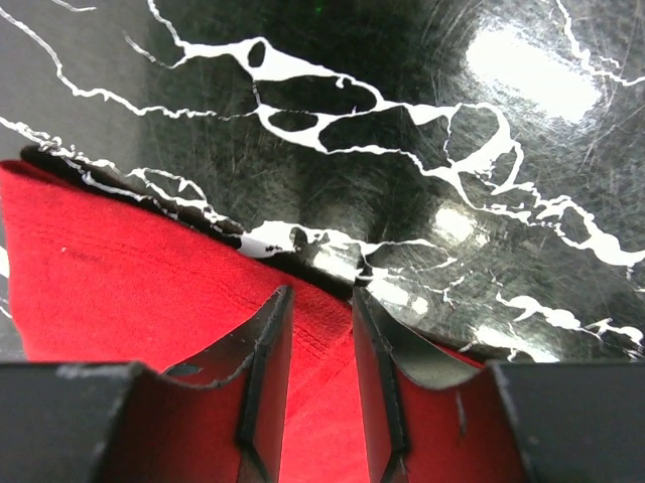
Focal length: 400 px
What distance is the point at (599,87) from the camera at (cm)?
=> 9.7 cm from the camera.
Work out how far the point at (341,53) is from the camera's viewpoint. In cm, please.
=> 10.2 cm.
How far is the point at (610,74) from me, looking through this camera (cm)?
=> The camera is 9.5 cm from the point at (610,74).
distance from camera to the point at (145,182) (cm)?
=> That's 13.8 cm.
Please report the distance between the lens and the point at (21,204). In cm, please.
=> Roughly 14.1 cm from the viewpoint.
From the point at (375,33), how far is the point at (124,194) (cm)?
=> Roughly 10.3 cm.
